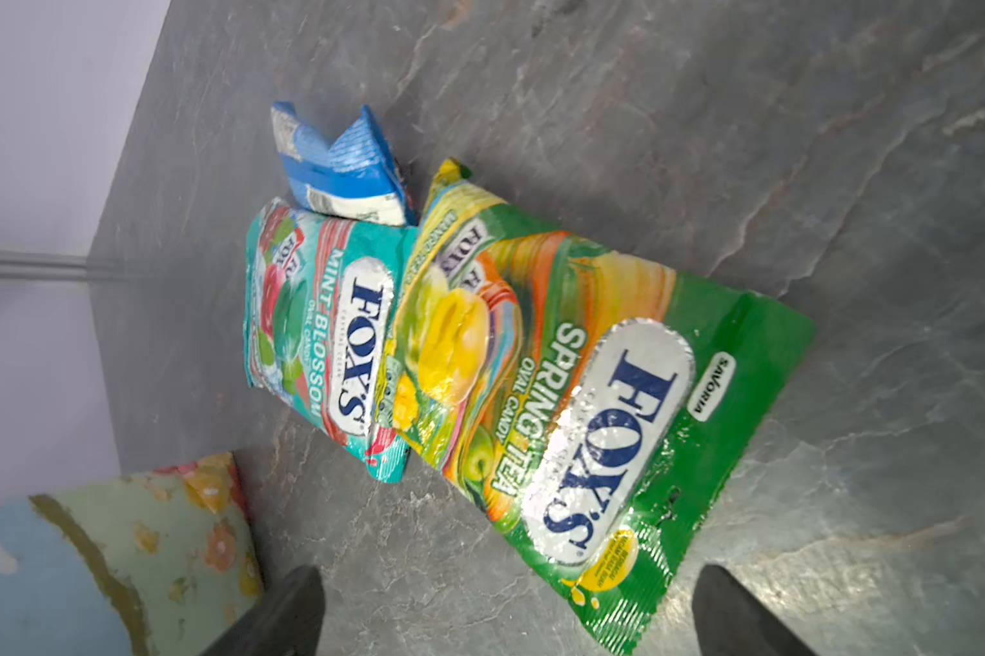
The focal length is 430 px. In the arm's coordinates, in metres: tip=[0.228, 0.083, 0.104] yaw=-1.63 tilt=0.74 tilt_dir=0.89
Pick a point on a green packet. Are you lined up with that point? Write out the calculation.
Green packet: pixel (584, 438)
Where the gripper would land if lowered vertically: (635, 484)
Gap right in the image ≈ -0.017 m
Gap up in the image ≈ 0.015 m
Image right, in the arm's axes = (cos(yaw), sin(yaw)) = (cos(-1.63), sin(-1.63)) = (-0.059, -0.998)
Image up, in the arm's axes = (-sin(yaw), cos(yaw)) = (0.998, -0.059)
Move = gap right * image right + gap up * image up = -0.017 * (-0.059, -0.998) + 0.015 * (0.998, -0.059) = (0.016, 0.016) m
Target = tip + move = (0.228, 0.083) + (0.016, 0.016) = (0.244, 0.099) m
Length of the move = sqrt(0.016^2 + 0.016^2) = 0.023 m
Lined up (within 0.02 m)? 0.023 >= 0.02, so no
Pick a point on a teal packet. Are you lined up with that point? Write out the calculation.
Teal packet: pixel (324, 330)
Where the gripper would land if lowered vertically: (635, 484)
Gap right in the image ≈ -0.180 m
Gap up in the image ≈ 0.048 m
Image right, in the arm's axes = (cos(yaw), sin(yaw)) = (cos(-1.63), sin(-1.63)) = (-0.059, -0.998)
Image up, in the arm's axes = (-sin(yaw), cos(yaw)) = (0.998, -0.059)
Move = gap right * image right + gap up * image up = -0.180 * (-0.059, -0.998) + 0.048 * (0.998, -0.059) = (0.059, 0.177) m
Target = tip + move = (0.228, 0.083) + (0.059, 0.177) = (0.287, 0.260) m
Length of the move = sqrt(0.059^2 + 0.177^2) = 0.187 m
Lined up (within 0.02 m)? 0.187 >= 0.02, so no
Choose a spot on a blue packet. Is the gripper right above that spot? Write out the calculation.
Blue packet: pixel (344, 164)
Where the gripper would land if lowered vertically: (635, 484)
Gap right in the image ≈ -0.146 m
Gap up in the image ≈ 0.128 m
Image right, in the arm's axes = (cos(yaw), sin(yaw)) = (cos(-1.63), sin(-1.63)) = (-0.059, -0.998)
Image up, in the arm's axes = (-sin(yaw), cos(yaw)) = (0.998, -0.059)
Move = gap right * image right + gap up * image up = -0.146 * (-0.059, -0.998) + 0.128 * (0.998, -0.059) = (0.136, 0.138) m
Target = tip + move = (0.228, 0.083) + (0.136, 0.138) = (0.364, 0.221) m
Length of the move = sqrt(0.136^2 + 0.138^2) = 0.194 m
Lined up (within 0.02 m)? 0.194 >= 0.02, so no
